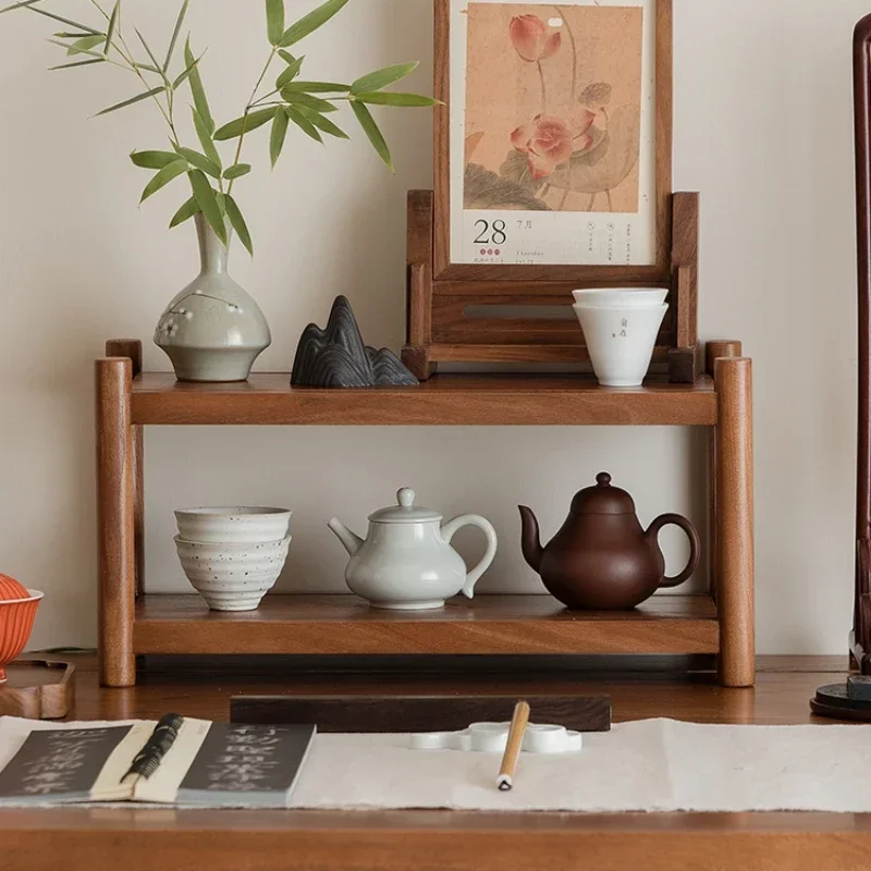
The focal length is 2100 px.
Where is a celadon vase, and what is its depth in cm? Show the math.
Location: (213, 321)
Edges: (200, 215), (213, 380)
Size in pixels = sqrt((213 - 200)^2 + (380 - 215)^2) = 166 px
Actual size: about 13.1 cm
Distance from the camera = focal length * actual size / size in pixels = 2100 * 13.1 / 166 = 165.7 cm
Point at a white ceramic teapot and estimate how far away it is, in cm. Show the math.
Location: (411, 556)
Edges: (352, 559), (495, 552)
Size in pixels = sqrt((495 - 352)^2 + (559 - 552)^2) = 143 px
Actual size: about 11.3 cm
Distance from the camera = focal length * actual size / size in pixels = 2100 * 11.3 / 143 = 165.9 cm
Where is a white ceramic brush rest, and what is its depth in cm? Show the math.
Location: (499, 738)
Edges: (412, 738), (581, 738)
Size in pixels = 581 - 412 = 169 px
Actual size: about 11.6 cm
Distance from the camera = focal length * actual size / size in pixels = 2100 * 11.6 / 169 = 144.1 cm
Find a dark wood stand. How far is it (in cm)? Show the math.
Location: (461, 618)
Edges: (101, 520), (749, 520)
Size in pixels = 749 - 101 = 648 px
Actual size: about 49.7 cm
Distance from the camera = focal length * actual size / size in pixels = 2100 * 49.7 / 648 = 161.1 cm
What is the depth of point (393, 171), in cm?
174.3
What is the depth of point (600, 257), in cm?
174.4
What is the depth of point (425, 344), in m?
1.723
